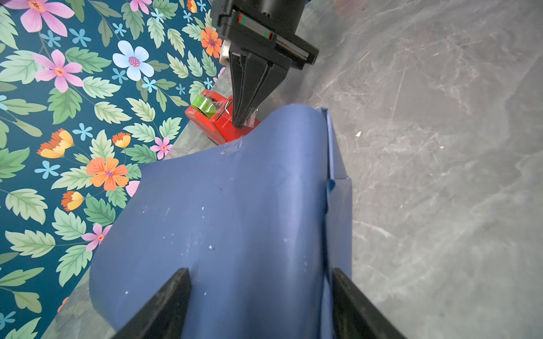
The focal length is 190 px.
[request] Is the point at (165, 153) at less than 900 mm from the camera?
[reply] yes
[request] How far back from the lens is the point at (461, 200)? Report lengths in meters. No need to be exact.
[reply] approximately 0.11 m
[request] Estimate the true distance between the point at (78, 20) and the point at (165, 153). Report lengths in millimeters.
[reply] approximately 319 mm
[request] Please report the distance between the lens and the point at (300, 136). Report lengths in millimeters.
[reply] approximately 103 mm
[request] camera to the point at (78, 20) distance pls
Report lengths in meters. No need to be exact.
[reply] approximately 0.42 m
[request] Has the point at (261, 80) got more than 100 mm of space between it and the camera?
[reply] yes
